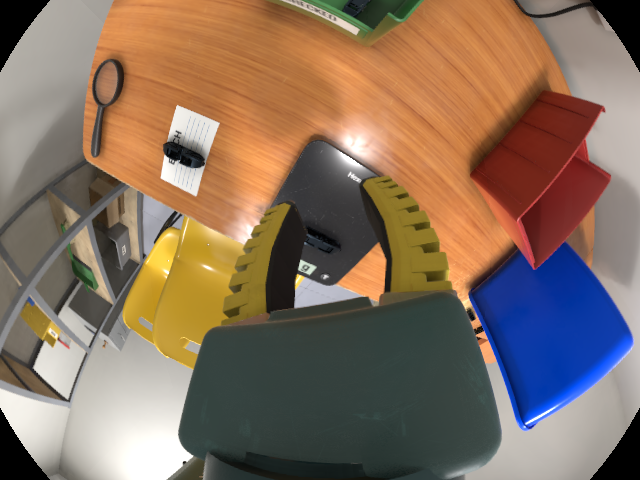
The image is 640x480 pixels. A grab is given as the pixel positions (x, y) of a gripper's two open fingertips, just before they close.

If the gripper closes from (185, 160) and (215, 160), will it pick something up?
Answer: No

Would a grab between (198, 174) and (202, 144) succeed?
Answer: Yes

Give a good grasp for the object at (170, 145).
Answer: [[182, 171], [190, 134]]

